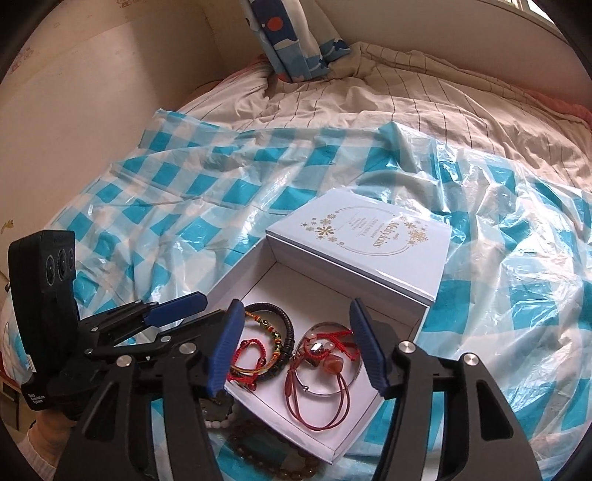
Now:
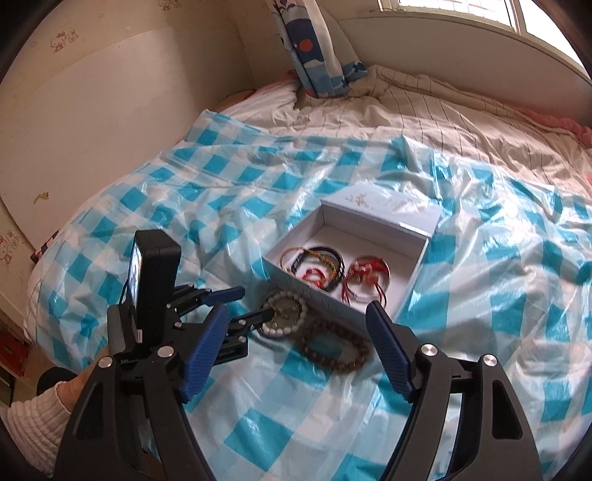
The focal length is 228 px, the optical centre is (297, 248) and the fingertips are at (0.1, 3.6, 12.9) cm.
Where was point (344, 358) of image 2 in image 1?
[288, 464]
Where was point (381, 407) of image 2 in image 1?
out of view
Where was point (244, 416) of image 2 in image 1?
out of view
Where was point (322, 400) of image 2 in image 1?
out of view
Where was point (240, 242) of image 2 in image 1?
[167, 290]
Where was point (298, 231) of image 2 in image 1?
[237, 275]
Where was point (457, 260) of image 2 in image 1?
[470, 325]
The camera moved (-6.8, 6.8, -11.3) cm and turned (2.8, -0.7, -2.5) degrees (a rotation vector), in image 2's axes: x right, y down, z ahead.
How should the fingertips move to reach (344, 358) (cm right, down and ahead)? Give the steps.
Match in image 1: (288, 464)
Lens distortion: too large to triangulate
Depth ≈ 23.1 cm
Right of the camera ≈ 5.3 cm
Down from the camera ≈ 12.4 cm
Offset = (right, down, depth) − fingertips = (5.3, 12.4, 23.1) − (0.1, 3.6, 12.9) = (5.2, 8.8, 10.2) cm
If I closed now, would that point be between the fingertips? no
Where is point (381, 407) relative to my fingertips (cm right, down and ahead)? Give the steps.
Match in image 1: out of view, so can't triangulate
Depth ≈ 17.7 cm
Right of the camera ≈ 8.5 cm
Down from the camera ≈ 16.2 cm
Offset = (right, down, depth) − fingertips = (8.5, 16.2, 17.7) − (0.1, 3.6, 12.9) = (8.4, 12.6, 4.8) cm
If I closed now, would that point be between the fingertips? no
